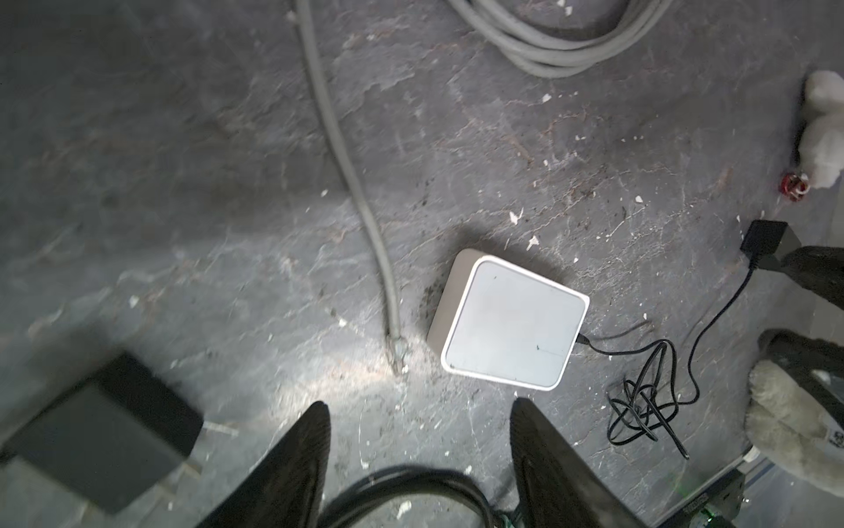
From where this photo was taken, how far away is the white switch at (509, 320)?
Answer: Around 7.3 inches
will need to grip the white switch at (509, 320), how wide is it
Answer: Around 2.8 inches
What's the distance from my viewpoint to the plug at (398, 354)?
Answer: Around 7.4 inches
